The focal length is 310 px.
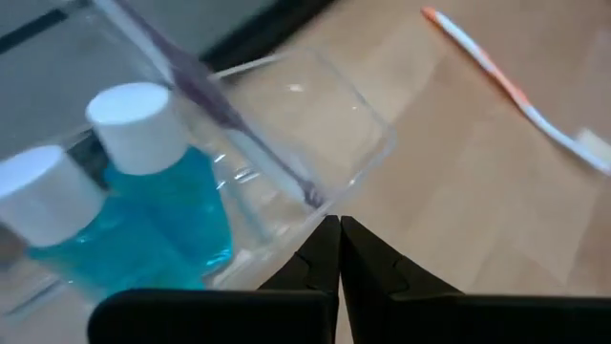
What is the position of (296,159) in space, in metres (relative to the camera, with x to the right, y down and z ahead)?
(-0.007, -0.010, 0.188)

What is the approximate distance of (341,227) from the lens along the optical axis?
93 mm

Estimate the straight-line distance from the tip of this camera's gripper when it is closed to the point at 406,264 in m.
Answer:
0.04

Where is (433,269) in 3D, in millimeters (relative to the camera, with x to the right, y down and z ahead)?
(70, 53, 173)

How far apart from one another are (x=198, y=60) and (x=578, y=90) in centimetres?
29.6

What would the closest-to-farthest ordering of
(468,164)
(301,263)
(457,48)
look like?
1. (301,263)
2. (468,164)
3. (457,48)

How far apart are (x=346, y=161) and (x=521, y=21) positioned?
0.756 feet

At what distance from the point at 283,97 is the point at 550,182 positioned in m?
0.19

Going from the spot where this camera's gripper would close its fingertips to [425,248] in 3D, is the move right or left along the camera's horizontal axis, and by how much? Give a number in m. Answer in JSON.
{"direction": "right", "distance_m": 0.057}

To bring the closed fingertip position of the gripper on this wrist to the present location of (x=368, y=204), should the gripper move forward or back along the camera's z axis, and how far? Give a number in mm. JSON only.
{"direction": "forward", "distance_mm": 74}

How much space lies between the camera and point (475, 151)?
0.21m

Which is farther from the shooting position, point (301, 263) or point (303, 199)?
point (303, 199)

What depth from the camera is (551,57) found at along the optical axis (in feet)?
0.86

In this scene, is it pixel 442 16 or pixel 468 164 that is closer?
pixel 468 164

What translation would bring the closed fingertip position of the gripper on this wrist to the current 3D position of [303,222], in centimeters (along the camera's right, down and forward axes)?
(-1.3, 0.7, 6.3)

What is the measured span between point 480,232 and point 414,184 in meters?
0.05

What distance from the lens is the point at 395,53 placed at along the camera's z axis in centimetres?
23.7

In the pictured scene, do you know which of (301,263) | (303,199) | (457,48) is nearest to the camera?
(301,263)

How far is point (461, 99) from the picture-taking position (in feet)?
0.75

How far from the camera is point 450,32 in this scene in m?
0.26

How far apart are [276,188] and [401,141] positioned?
0.09 m

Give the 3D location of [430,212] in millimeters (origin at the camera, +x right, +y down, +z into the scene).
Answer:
(74, 23, 187)

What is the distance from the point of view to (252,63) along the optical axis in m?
0.21

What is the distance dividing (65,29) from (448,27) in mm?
286

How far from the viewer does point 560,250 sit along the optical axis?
0.619 feet

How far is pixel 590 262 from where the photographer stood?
0.19m

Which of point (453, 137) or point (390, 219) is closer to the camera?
point (390, 219)
